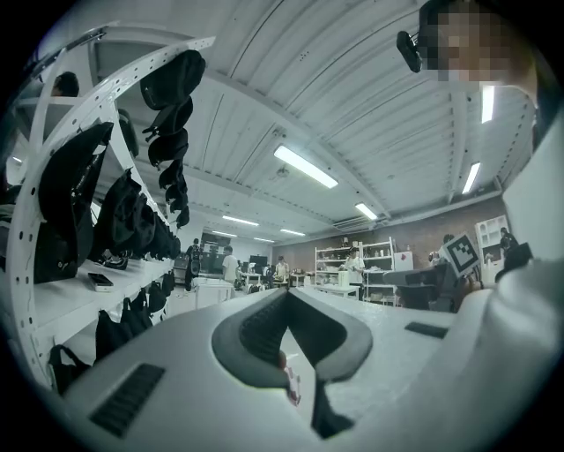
What's the depth to point (356,169)? Answer in feet. Number only. -> 7.1
Camera-to-point (305,195) range? Answer in feet. Number only. -> 10.6
Using depth, how far is point (195,305) from point (305,195)? Answer in feet. Number only. -> 11.7
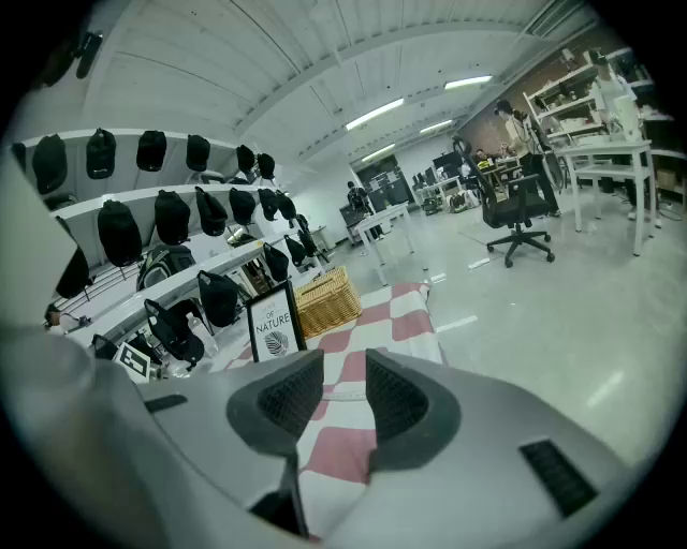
What's the depth to point (441,335)? Answer in feet. Number only. -> 2.9
Camera-to-point (415,345) range? Answer in feet. Number only. -> 0.8
Using depth, how far is point (349,245) from point (415,345)? Answer in feet. Number only. -> 15.1
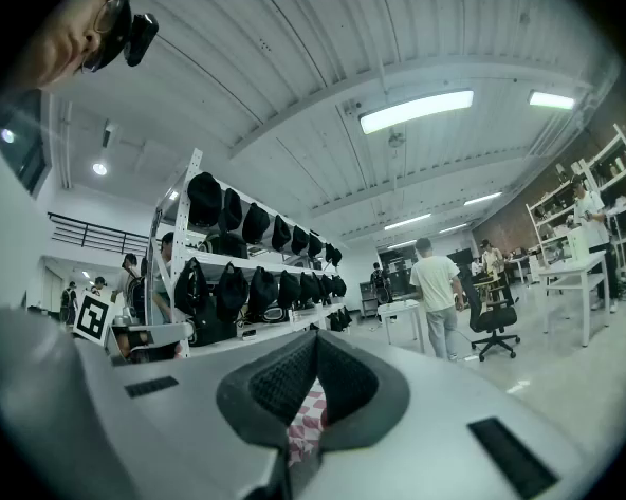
What's the depth to point (277,127)? Answer in feet. Number only. -> 4.1
Camera-to-point (346,165) range? Answer in feet. Number only. -> 7.1
Using depth, how far is point (325,209) from point (277,127)? Answer in feet. Number only. -> 6.5
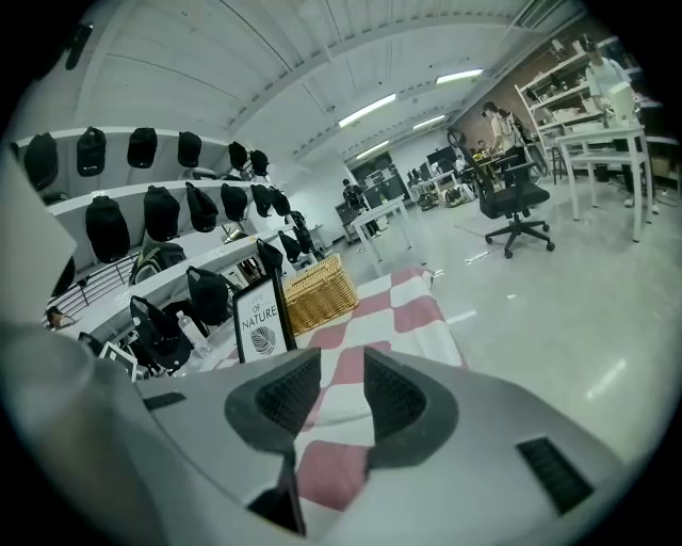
What's the depth to point (419,346)? Answer in feet. Number only. -> 0.6
Camera-to-point (399,172) range? Answer in feet. Number only. -> 14.1
Using depth, how far is point (308,312) from point (471,224)? Answer in feet. Number only. -> 8.2
